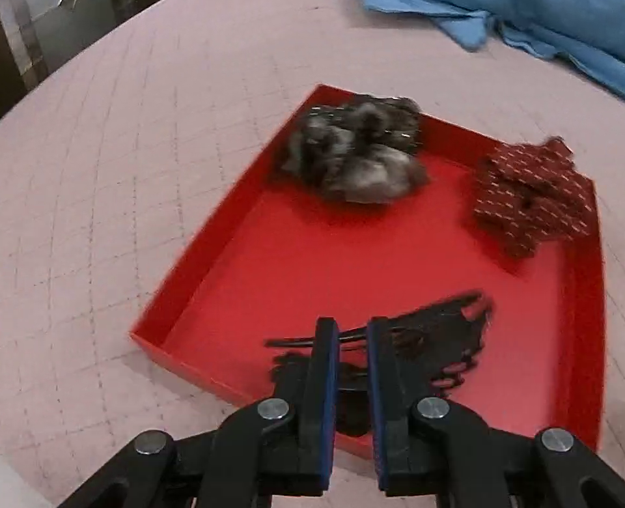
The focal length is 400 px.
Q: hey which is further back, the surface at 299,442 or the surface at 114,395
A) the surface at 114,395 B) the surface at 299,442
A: A
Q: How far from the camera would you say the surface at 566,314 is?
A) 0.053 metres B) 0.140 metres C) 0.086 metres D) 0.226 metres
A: D
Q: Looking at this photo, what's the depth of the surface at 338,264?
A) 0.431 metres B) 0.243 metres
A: B
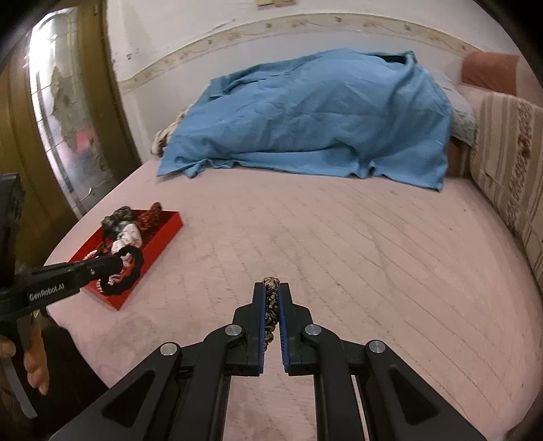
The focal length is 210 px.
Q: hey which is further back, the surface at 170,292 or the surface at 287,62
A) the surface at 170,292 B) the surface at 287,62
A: B
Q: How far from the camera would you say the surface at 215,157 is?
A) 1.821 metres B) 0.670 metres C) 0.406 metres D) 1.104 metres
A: B
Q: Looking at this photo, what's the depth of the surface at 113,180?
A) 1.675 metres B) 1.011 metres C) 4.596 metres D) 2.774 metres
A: B
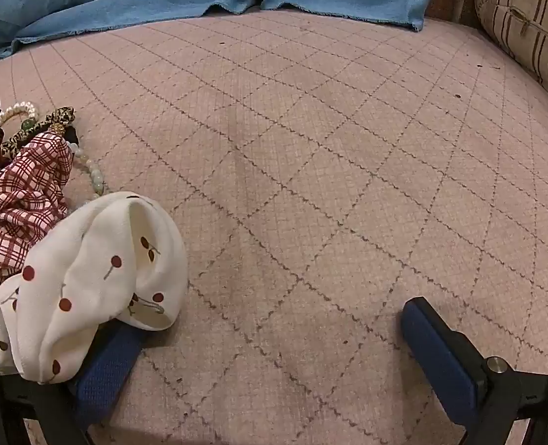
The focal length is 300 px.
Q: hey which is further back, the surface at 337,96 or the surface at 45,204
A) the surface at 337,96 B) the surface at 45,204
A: A
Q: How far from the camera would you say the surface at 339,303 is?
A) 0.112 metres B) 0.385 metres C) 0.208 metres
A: A
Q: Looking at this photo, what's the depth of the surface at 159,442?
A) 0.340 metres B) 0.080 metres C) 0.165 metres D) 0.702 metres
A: B
